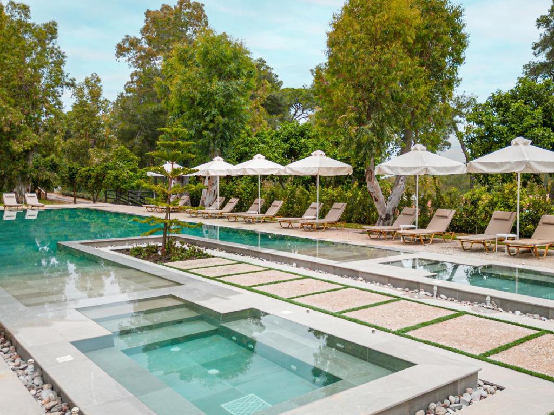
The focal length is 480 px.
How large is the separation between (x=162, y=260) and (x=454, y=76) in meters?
11.4

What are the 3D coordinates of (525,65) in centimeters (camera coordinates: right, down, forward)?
(1330, -761, 2578)

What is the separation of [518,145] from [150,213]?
53.3ft

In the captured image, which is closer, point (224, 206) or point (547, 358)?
point (547, 358)

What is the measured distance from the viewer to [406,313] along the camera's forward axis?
19.7 feet

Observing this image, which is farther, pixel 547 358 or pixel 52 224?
pixel 52 224

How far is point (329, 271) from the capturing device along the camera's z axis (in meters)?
8.86

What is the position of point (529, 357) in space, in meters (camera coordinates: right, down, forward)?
(2.36, 1.41, 4.50)

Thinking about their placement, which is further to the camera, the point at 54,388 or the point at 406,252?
the point at 406,252

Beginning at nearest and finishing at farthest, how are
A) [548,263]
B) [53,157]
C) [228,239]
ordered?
1. [548,263]
2. [228,239]
3. [53,157]

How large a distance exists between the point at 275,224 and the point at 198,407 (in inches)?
552

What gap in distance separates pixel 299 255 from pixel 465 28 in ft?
33.9

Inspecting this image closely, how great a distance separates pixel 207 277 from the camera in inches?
317

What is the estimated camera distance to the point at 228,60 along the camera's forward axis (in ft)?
76.0

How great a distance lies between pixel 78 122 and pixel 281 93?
17304mm

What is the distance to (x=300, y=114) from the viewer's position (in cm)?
4738

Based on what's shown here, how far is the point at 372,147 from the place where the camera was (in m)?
14.3

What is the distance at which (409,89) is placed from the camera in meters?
14.3

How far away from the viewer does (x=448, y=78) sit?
51.6 ft

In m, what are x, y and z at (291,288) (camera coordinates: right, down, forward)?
(0.22, 1.22, 7.26)

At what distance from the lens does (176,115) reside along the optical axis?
2392 centimetres

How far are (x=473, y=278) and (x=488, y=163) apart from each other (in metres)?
3.81

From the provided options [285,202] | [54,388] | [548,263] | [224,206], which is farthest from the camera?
[224,206]
